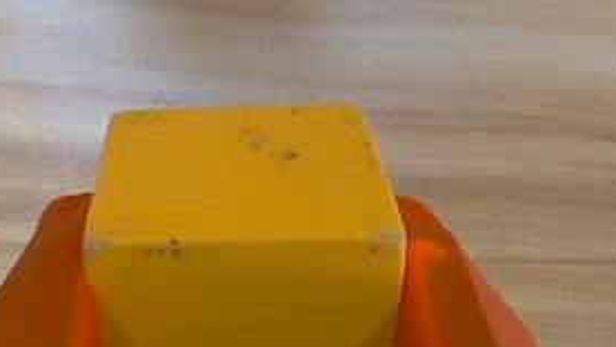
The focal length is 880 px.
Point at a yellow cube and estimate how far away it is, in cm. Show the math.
Location: (243, 236)
Opposite edges: (90, 279), (401, 271)
Apparent span = sqrt((401 - 90)^2 + (279 - 271)^2) = 311 px
Actual span ≈ 4.0 cm
Distance = focal length * actual span / apparent span = 880 * 4.0 / 311 = 11.3 cm
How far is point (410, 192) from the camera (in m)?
0.232
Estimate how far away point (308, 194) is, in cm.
11.7
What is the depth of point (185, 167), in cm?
12.4
